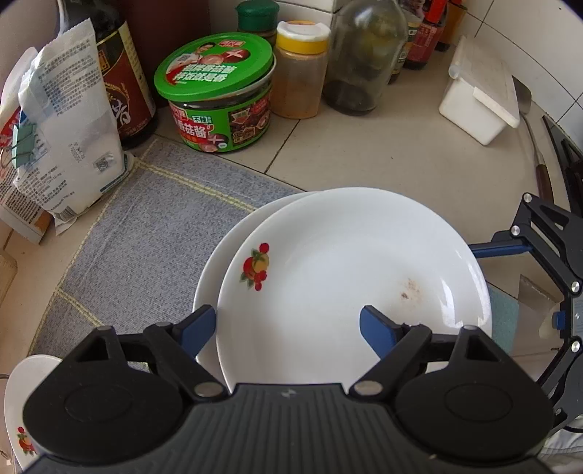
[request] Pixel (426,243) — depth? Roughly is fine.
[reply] It's 16 cm away.
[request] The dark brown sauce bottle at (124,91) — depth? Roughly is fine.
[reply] It's 18 cm away.
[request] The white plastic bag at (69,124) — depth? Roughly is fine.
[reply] It's 14 cm away.
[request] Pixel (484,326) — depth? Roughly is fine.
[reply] It's 13 cm away.
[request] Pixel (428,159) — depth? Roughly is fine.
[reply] It's 26 cm away.
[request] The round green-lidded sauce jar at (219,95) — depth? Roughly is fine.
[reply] It's 17 cm away.
